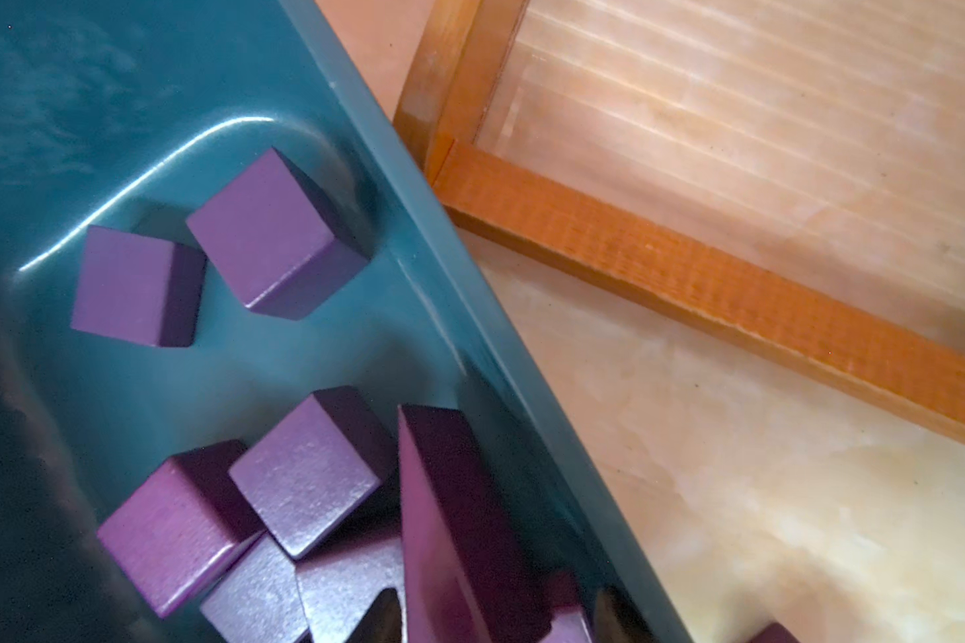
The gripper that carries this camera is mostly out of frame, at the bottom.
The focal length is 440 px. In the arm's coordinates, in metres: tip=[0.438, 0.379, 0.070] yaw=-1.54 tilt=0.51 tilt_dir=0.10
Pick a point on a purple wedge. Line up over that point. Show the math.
Purple wedge: pixel (461, 528)
Where the gripper would land: (495, 615)
Offset right in the picture ≈ -0.009 m
Offset up in the picture ≈ 0.016 m
Picture right, in the arm's axes = (cos(yaw), sin(yaw)) = (cos(-1.54), sin(-1.54)) = (0.031, -1.000)
Picture up, in the arm's axes = (-sin(yaw), cos(yaw)) = (1.000, 0.031)
Move = offset right × picture right + offset up × picture up = -0.009 × (0.031, -1.000) + 0.016 × (1.000, 0.031) = (0.016, 0.009) m
New position = tip + move = (0.438, 0.379) + (0.016, 0.009) = (0.454, 0.388) m
Length of the move = √(0.016² + 0.009²) = 0.018 m
Lined up before the move (within 0.02 m)? 0.018 < 0.02, so yes
